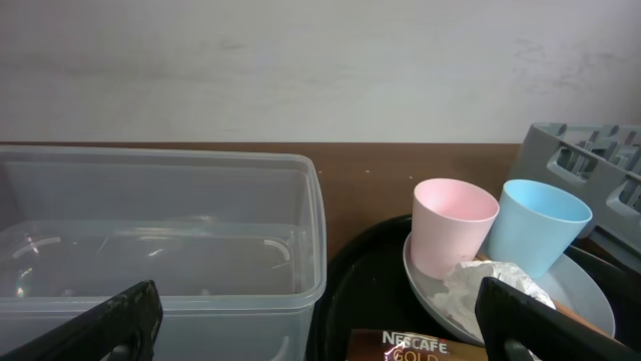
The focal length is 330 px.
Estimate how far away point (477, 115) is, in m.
0.671
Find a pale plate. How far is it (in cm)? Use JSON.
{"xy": [566, 282], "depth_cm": 33.3}
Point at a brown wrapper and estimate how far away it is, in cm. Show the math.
Position in the image: (375, 345)
Opposite edges: (349, 345), (470, 345)
Apparent size = 470 - 349 = 121 px
Real size ~ 9.6 cm
Distance = focal length * real size / apparent size = 330 * 9.6 / 121 = 26.2 cm
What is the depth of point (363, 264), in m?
0.349
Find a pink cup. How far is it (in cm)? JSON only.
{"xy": [442, 220], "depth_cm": 29.1}
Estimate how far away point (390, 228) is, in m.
0.391
